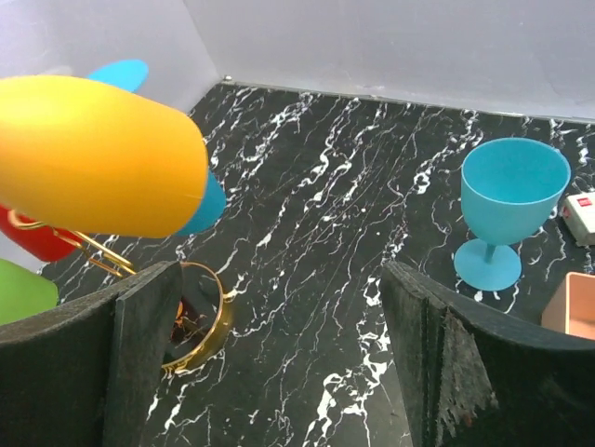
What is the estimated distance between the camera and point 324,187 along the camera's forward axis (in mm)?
593

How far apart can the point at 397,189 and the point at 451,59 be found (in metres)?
0.25

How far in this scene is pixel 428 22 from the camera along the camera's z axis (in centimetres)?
57.4

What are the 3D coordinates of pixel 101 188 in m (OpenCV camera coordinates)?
(-0.090, -0.018, 0.166)

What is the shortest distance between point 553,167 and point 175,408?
1.574 feet

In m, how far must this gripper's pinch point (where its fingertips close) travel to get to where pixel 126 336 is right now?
0.06

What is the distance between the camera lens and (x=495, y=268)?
43.7 centimetres

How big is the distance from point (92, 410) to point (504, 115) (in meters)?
0.67

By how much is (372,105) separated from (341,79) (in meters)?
0.10

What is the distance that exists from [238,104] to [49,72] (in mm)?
349

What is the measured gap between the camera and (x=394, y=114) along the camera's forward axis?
2.161 ft

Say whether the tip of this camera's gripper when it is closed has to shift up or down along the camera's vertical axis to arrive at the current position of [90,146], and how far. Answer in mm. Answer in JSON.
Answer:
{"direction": "up", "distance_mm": 52}

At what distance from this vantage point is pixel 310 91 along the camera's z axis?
2.517 feet

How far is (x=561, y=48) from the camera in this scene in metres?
0.51

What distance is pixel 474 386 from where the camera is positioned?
0.07 meters

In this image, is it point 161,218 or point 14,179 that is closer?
point 14,179

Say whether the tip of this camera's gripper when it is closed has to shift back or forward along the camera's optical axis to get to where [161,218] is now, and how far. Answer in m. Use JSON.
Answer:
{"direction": "forward", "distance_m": 0.044}

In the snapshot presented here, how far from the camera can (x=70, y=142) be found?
0.16 metres

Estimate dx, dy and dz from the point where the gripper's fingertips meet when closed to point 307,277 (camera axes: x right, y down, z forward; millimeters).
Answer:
(20, 52, 352)

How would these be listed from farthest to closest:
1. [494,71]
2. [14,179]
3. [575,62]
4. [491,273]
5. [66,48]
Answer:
[66,48] → [494,71] → [575,62] → [491,273] → [14,179]

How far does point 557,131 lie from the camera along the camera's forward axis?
0.54 metres

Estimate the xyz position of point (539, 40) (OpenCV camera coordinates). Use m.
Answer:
(0.345, -0.266, 0.516)

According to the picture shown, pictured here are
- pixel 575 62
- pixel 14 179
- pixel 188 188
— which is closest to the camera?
pixel 14 179

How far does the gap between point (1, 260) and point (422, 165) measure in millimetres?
549

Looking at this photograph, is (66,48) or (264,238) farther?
(66,48)

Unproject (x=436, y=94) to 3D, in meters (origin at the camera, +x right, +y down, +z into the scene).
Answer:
(0.247, -0.236, 0.649)

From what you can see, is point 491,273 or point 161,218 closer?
point 161,218
